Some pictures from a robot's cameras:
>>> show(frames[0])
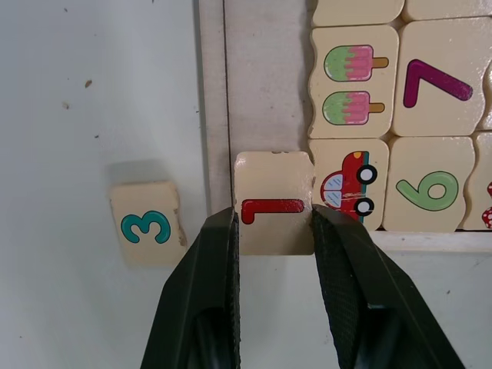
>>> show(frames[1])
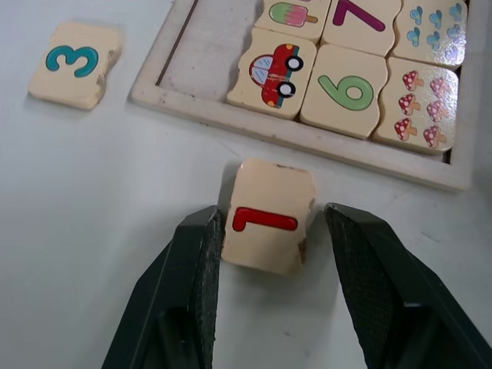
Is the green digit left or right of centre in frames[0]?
Right.
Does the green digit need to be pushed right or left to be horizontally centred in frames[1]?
Left.
